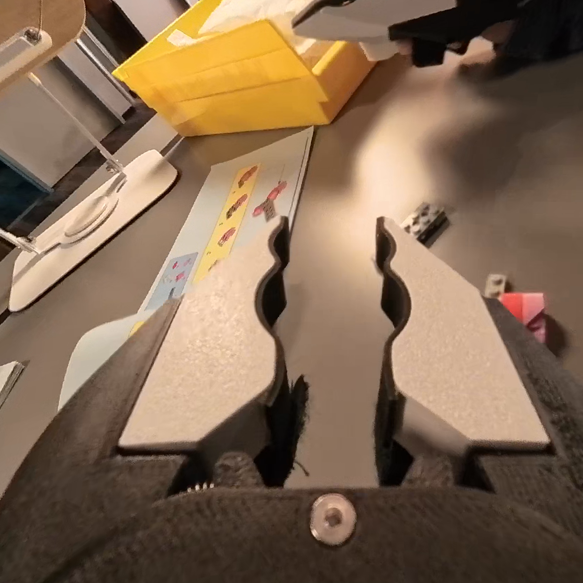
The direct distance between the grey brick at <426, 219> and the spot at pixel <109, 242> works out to 355 mm.
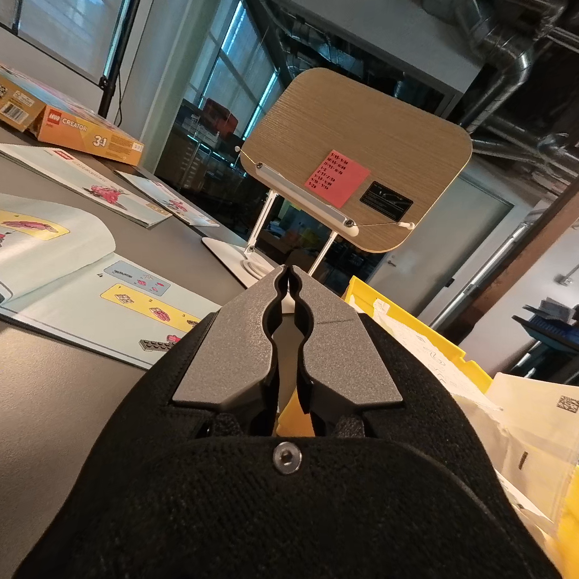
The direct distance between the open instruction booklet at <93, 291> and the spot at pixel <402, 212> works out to 390 mm.
